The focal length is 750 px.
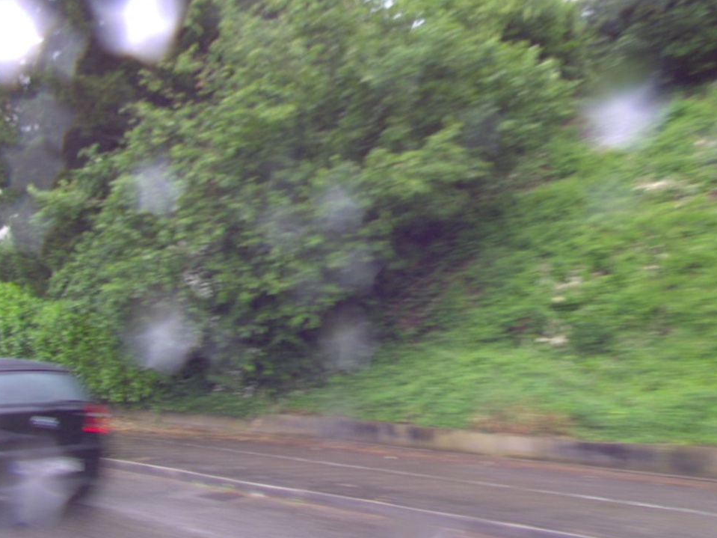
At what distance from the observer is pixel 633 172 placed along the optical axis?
15.9 metres

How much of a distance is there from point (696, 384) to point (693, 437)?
153 centimetres

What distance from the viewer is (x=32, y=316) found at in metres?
15.8

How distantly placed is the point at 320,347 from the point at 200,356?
2089mm

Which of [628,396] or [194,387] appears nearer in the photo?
[628,396]

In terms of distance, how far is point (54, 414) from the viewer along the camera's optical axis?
18.1 feet

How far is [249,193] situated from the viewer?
39.0 feet

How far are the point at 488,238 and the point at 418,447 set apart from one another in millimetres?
6702

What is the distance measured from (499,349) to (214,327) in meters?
4.76

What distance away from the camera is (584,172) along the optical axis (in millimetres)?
16700

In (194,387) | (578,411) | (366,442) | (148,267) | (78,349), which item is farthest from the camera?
(78,349)

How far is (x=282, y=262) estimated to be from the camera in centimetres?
1136

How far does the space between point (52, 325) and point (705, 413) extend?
12.0m

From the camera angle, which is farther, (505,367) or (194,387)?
(194,387)

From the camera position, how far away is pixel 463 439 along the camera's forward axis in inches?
389

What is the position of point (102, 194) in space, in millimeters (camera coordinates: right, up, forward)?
(-5276, 1483, 15409)

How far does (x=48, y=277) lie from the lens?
54.7ft

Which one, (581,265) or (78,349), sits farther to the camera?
(78,349)

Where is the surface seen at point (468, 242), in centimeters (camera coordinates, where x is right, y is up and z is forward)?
(238, 56, 1640)

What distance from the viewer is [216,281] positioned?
11.3 meters

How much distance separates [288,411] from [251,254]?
2.56 metres

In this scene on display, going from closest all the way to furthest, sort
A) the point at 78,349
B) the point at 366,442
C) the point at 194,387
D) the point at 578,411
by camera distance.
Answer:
the point at 578,411 < the point at 366,442 < the point at 194,387 < the point at 78,349

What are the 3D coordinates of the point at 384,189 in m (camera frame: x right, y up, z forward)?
(0.39, 1.18, 11.72)
